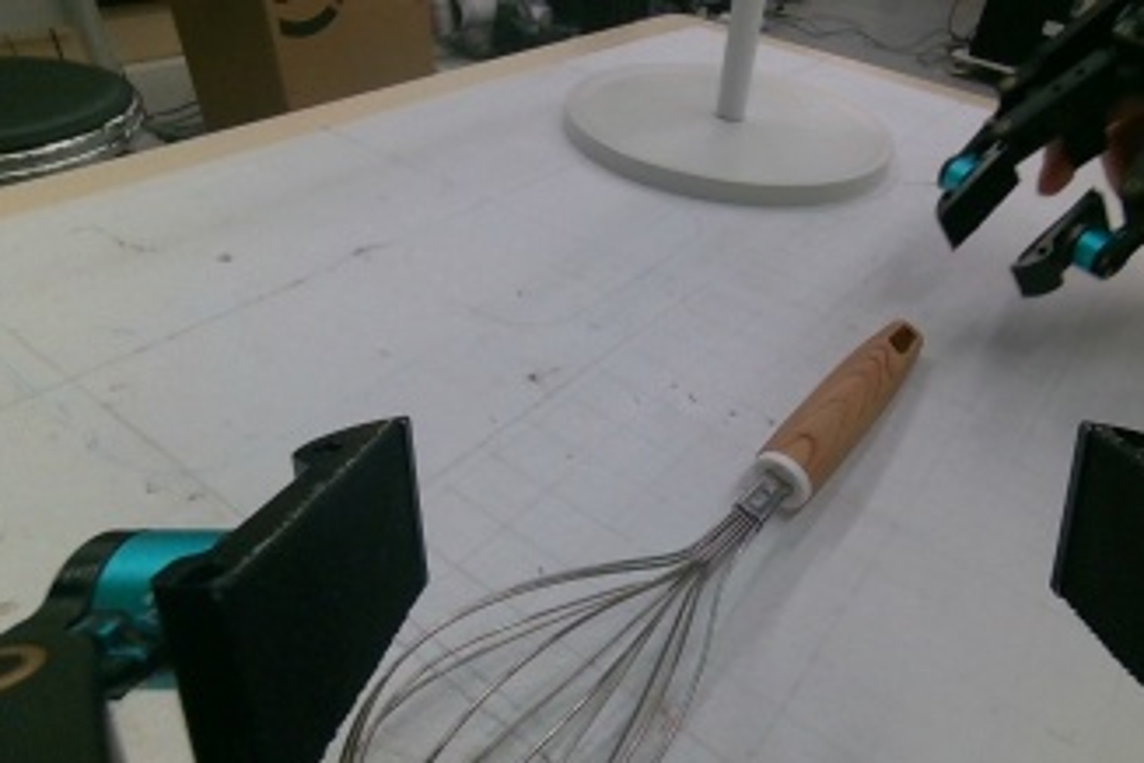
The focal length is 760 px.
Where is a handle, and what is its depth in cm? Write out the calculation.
Pixel: (806, 449)
Edge pixels: (819, 389), (863, 429)
Apparent size = √((863 − 819)² + (429 − 389)²) = 59 px
Real size ≈ 2.0 cm
Depth = focal length × real size ÷ apparent size = 760 × 2.0 ÷ 59 = 25.8 cm
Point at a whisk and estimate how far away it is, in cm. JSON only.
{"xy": [519, 722], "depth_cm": 18.2}
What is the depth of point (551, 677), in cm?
19.1
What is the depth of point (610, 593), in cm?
21.3
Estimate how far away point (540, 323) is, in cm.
30.9
